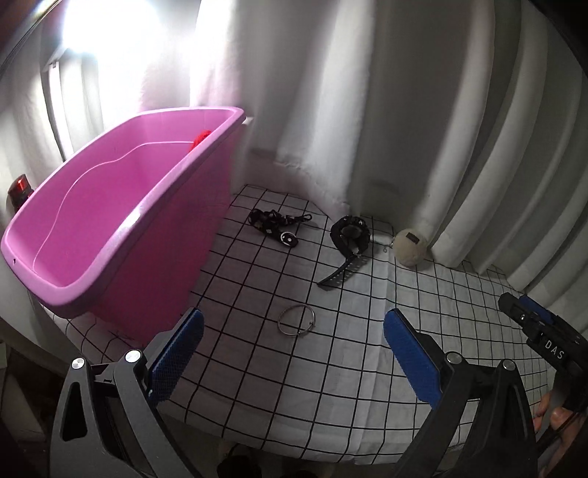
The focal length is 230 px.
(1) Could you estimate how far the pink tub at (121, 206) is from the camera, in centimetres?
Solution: 32.9
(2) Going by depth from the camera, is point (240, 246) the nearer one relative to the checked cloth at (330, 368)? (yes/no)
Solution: no
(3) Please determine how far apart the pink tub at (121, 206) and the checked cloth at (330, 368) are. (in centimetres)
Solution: 44.4
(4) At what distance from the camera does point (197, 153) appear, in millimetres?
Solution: 187
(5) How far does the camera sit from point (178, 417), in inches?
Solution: 6.9
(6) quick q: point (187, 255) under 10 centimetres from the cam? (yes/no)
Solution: no
